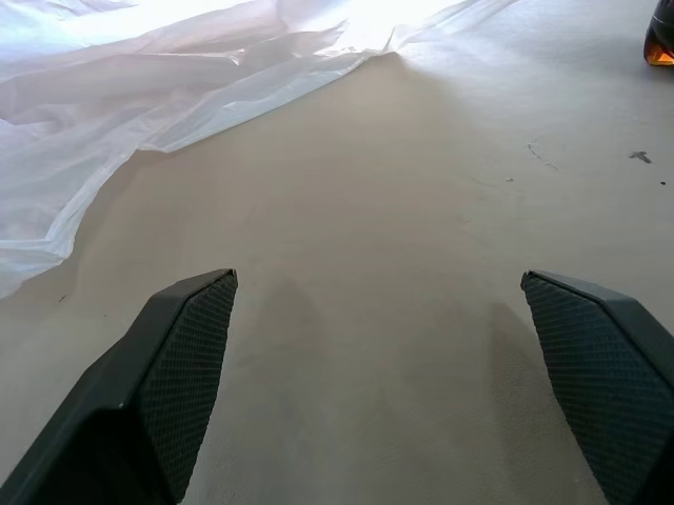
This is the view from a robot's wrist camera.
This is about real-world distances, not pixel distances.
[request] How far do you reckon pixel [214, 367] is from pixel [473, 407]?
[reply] ~6.1 cm
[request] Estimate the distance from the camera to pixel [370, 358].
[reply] ~11.1 cm
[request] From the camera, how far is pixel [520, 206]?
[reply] ~14.8 cm
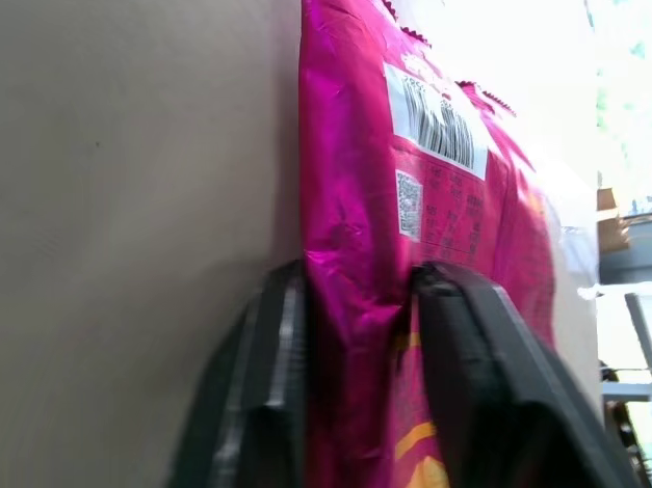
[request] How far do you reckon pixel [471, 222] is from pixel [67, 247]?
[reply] ~10.5 cm
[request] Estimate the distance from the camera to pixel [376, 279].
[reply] ~8.4 cm
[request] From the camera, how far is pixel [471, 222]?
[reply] ~12.5 cm
